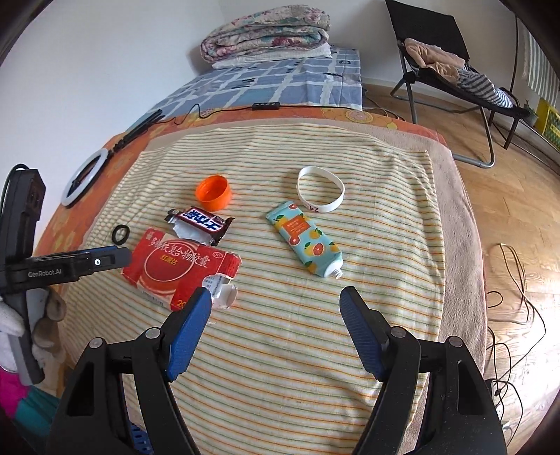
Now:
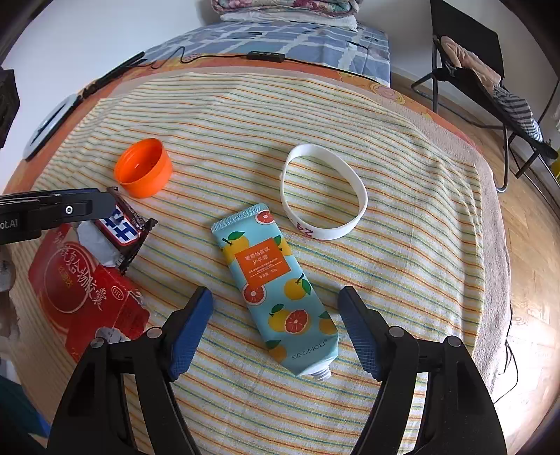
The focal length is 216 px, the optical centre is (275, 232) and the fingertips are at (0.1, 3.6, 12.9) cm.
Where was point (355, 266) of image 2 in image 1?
[343, 221]
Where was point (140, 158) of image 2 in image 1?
[209, 187]
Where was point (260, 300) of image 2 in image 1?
[298, 242]
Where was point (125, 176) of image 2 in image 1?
[203, 198]
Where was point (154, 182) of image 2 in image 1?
[224, 199]
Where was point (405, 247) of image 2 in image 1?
[371, 208]
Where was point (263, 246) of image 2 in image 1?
[295, 219]
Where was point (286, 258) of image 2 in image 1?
[307, 222]
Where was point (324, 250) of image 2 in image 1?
[326, 216]
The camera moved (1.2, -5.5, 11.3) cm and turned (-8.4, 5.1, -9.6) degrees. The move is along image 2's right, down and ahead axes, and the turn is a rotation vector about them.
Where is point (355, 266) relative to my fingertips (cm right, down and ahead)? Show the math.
In image 1: (343, 221)
Lens distortion: small
Corrected for the turn = (343, 221) rotated by (8.4, -5.1, 9.6) degrees = (327, 199)
Parallax in y = 199 - 266 = -67 px
Pixels from centre = 199 - 232 = -33 px
Depth = (focal length · move down - pixels from centre · move ahead) / parallax = (216 · (-5.5) - (-33) · 11.3) / (-67) = (-1188 - (-372.9)) / (-67) = -815.1 / (-67) = 12.2 cm
Right of the camera ≈ 4.8 cm
Down from the camera ≈ 2.0 cm
Offset = (right, down, depth) - fingertips = (4.8, 2.0, 12.2) - (0.1, 3.6, 12.9) = (4.7, -1.6, -0.7) cm
Between the fingers? maybe
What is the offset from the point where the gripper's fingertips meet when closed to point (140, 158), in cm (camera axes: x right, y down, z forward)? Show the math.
In image 1: (209, 187)
Lens distortion: too large to triangulate
Depth by eye ≈ 14.4 cm
Right of the camera ≈ -11.0 cm
Down from the camera ≈ -6.0 cm
Offset = (right, down, depth) - fingertips = (-11.0, -6.0, 14.4) - (0.1, 3.6, 12.9) = (-11.1, -9.6, 1.5) cm
Between the fingers? no
